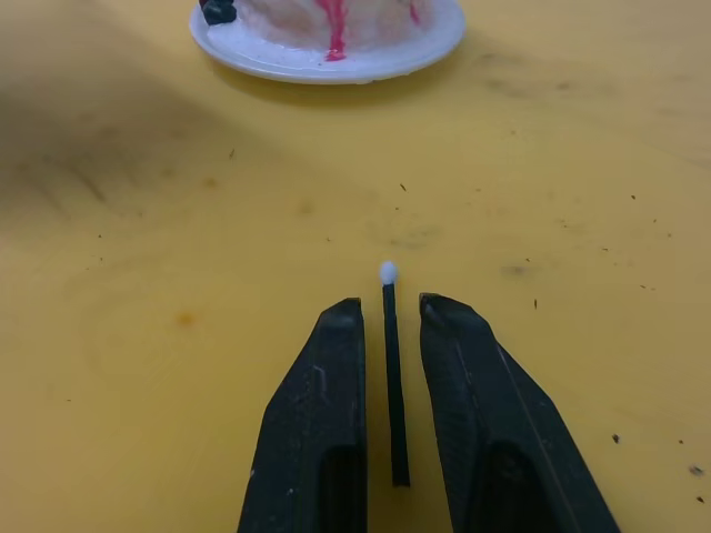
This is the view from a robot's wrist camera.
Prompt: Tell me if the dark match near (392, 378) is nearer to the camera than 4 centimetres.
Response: Nope

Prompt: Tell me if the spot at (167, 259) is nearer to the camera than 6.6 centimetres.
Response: Nope

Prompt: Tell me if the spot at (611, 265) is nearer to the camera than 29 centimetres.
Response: Yep

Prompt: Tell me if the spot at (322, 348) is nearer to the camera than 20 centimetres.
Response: Yep

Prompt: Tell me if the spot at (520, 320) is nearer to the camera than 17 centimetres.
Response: Yep

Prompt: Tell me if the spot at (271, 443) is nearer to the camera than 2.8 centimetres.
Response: Nope

